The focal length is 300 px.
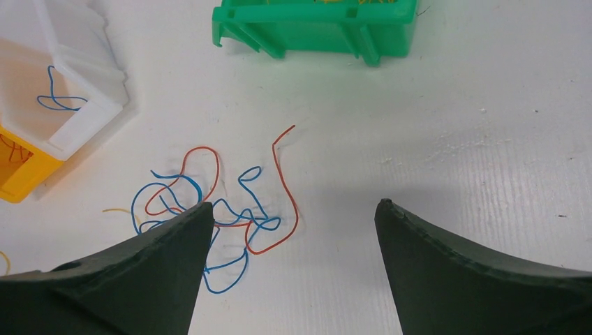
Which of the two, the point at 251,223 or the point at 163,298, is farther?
the point at 251,223

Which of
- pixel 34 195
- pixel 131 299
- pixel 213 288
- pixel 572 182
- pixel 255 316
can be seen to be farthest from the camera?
pixel 34 195

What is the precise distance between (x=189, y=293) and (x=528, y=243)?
216 millimetres

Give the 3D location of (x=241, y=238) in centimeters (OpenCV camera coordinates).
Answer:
(-5.4, 6.7, 29.5)

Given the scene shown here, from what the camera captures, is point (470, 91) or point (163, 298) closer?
point (163, 298)

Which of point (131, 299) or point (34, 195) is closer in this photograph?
point (131, 299)

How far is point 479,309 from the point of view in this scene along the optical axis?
2.57 inches

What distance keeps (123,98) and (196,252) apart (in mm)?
312

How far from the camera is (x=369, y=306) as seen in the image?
243mm

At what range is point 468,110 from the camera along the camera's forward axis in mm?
221

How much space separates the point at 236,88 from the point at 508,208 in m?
0.256

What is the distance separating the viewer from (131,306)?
75 millimetres

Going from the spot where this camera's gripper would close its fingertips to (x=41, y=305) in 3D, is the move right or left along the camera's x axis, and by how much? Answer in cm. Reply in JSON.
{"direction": "left", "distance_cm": 4.1}

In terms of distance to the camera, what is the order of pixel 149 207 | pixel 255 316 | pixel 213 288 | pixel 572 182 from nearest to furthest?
pixel 572 182 < pixel 255 316 < pixel 213 288 < pixel 149 207

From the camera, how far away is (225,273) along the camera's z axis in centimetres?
30.1

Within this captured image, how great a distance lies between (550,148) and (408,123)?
9.3 cm

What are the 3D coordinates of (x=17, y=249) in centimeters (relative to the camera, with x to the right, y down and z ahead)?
(-43.1, 12.2, 46.1)

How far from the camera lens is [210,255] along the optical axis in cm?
31.0

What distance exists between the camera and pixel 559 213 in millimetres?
196

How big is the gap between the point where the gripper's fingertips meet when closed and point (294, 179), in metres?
0.127

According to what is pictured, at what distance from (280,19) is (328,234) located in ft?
0.563

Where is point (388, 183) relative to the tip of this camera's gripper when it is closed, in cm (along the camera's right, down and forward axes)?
(7.5, -0.7, 9.2)

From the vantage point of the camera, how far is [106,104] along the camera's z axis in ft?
1.087

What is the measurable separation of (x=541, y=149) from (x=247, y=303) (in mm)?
271

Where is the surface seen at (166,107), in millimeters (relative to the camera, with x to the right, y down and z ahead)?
(-150, -72, 345)

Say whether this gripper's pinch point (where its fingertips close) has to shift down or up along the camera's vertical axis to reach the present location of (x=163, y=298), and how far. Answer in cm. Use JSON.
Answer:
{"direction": "down", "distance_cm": 2.2}

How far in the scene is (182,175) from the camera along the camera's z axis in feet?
1.084
